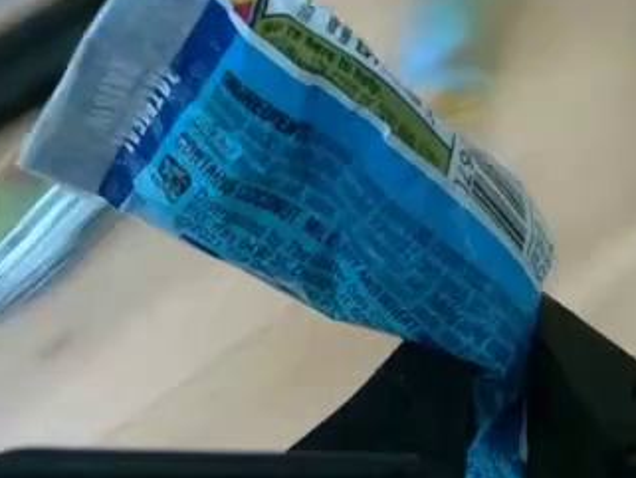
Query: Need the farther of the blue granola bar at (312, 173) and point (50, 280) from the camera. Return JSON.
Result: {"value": "point (50, 280)"}
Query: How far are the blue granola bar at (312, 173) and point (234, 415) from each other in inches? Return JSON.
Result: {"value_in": 6.0}
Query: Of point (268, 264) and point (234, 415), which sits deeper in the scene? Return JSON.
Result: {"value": "point (234, 415)"}
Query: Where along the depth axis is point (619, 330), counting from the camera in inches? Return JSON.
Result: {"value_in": 8.6}
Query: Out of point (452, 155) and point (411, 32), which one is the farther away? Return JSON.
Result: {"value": "point (411, 32)"}
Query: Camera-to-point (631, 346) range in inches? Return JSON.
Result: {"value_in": 8.6}
